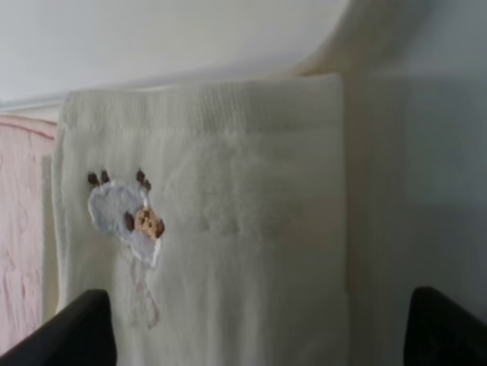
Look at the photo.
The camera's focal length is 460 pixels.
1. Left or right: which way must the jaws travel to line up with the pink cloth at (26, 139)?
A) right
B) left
B)
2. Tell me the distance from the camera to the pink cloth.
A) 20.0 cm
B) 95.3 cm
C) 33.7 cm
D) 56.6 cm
C)
